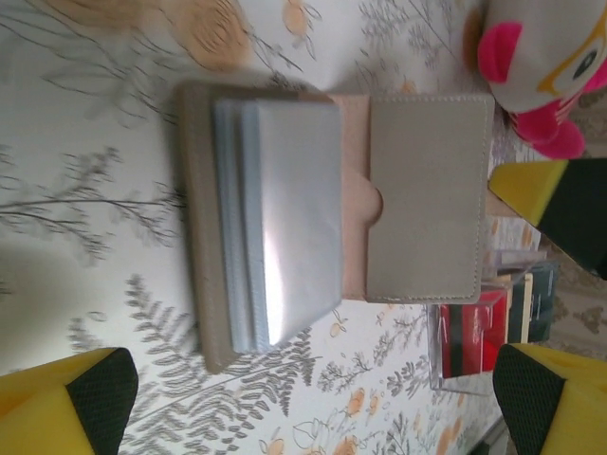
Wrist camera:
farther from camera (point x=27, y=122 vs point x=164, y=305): point x=164, y=305
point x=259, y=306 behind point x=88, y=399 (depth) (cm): 7
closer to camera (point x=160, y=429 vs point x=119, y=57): point x=119, y=57
